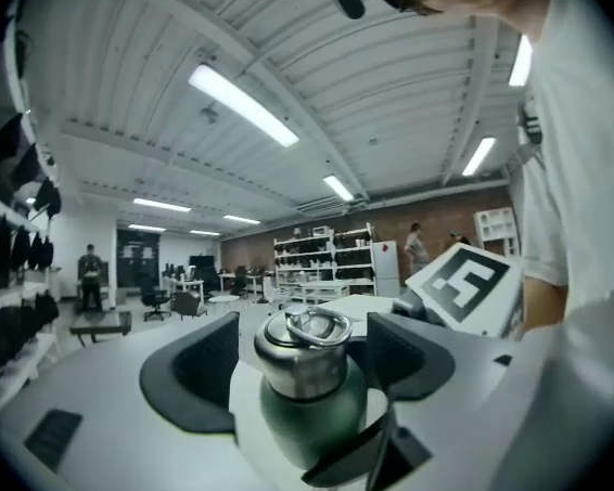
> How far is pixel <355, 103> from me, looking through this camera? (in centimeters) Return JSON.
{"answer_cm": 147.6}
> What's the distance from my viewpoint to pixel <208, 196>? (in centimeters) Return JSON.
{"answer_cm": 344.7}
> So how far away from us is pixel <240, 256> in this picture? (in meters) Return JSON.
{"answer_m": 5.368}
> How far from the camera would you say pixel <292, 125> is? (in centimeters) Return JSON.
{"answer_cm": 177.7}
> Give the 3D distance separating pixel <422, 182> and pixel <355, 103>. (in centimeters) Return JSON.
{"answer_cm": 322.6}
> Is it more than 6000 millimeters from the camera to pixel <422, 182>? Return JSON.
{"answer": false}
